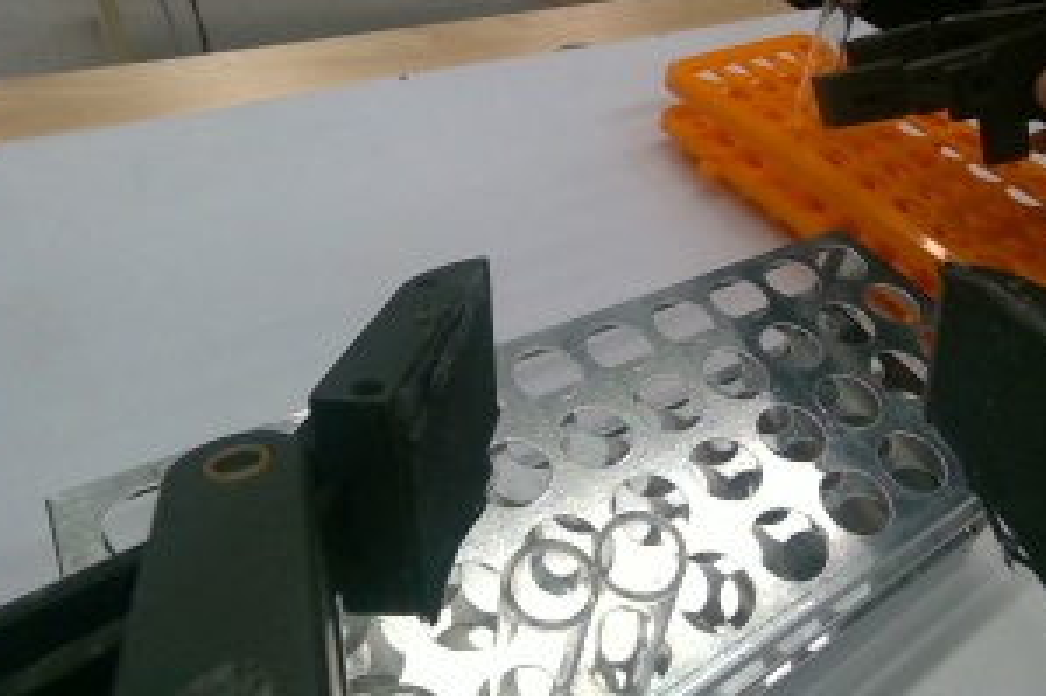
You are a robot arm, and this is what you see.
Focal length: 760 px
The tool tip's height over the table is fifteen centimetres.
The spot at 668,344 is seven centimetres above the table.
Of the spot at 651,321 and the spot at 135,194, the spot at 651,321 is higher.
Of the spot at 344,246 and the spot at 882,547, the spot at 344,246 is lower.
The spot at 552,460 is seven centimetres above the table.
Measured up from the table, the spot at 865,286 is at seven centimetres.
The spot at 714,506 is seven centimetres above the table.
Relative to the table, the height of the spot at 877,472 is seven centimetres.
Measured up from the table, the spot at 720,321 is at seven centimetres.
